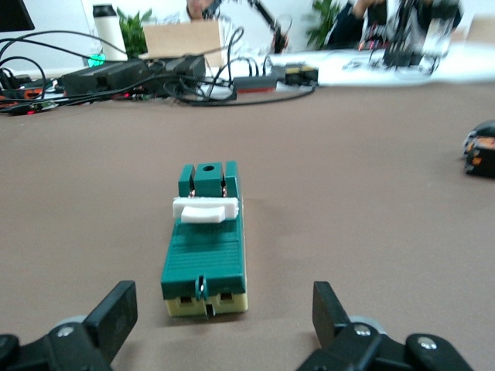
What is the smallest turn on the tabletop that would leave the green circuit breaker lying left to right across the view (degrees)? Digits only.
87
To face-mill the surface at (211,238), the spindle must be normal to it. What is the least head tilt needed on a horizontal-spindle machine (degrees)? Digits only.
87
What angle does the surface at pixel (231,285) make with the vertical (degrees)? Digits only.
8
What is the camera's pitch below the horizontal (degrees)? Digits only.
30
